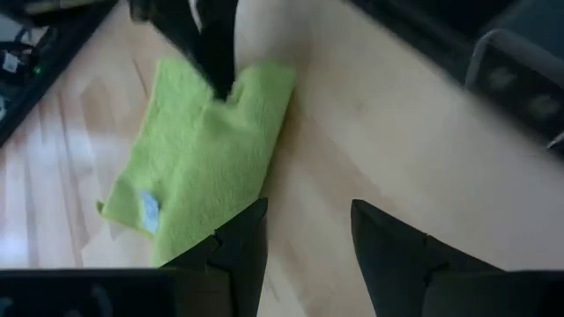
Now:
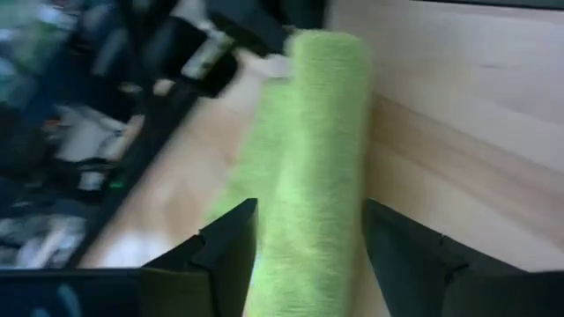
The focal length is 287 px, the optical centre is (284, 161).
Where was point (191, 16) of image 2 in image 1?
out of view
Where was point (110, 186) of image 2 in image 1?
[32, 70]
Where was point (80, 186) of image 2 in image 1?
[4, 66]
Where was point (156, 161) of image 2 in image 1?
[78, 56]
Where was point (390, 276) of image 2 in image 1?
on the gripper
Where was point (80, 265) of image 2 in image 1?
[7, 139]
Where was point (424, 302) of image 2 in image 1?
on the gripper
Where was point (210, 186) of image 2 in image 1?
[119, 85]
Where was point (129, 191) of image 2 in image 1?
[52, 80]
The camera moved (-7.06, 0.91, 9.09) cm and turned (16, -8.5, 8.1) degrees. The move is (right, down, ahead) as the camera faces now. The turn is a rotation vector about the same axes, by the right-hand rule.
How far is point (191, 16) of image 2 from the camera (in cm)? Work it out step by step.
Match in image 1: out of view, so can't triangulate
Depth ≈ 18.2 cm
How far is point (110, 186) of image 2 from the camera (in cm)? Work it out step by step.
Match in image 1: (32, 70)
Lens distortion: small
Corrected for the turn = (32, 70) rotated by (-16, 8.5, -8.1) degrees = (101, 186)
Disparity in x = 101 − 110 = -9 px, too small to triangulate
Depth ≈ 36.4 cm
